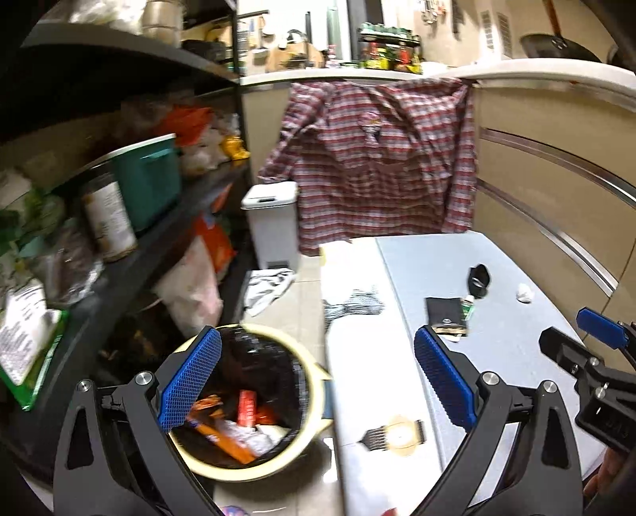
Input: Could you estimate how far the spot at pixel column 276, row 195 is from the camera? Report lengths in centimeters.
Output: I'd say 85.1 centimeters.
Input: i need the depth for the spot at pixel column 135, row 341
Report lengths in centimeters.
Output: About 40.4 centimeters.
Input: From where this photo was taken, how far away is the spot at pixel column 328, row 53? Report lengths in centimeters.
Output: That's 111.7 centimeters.
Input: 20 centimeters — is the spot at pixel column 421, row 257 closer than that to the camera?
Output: no
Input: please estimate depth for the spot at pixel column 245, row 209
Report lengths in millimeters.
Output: Maybe 837 millimeters.
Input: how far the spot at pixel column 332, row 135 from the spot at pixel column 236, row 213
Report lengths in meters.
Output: About 0.535 meters.
